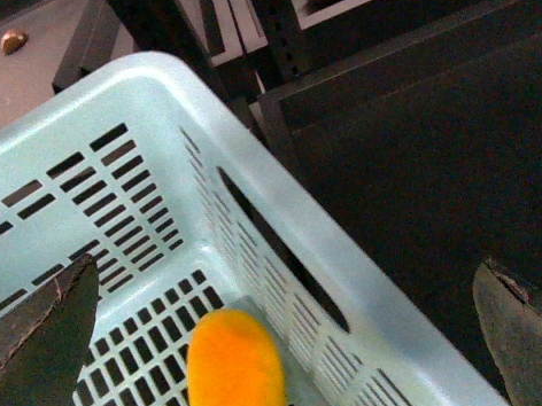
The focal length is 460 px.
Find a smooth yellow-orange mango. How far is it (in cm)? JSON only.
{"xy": [237, 389], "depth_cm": 28.9}
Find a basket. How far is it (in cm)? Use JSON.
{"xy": [131, 171], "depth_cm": 31.2}
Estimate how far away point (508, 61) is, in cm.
60.4
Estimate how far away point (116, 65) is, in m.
0.276
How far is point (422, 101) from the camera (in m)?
0.610
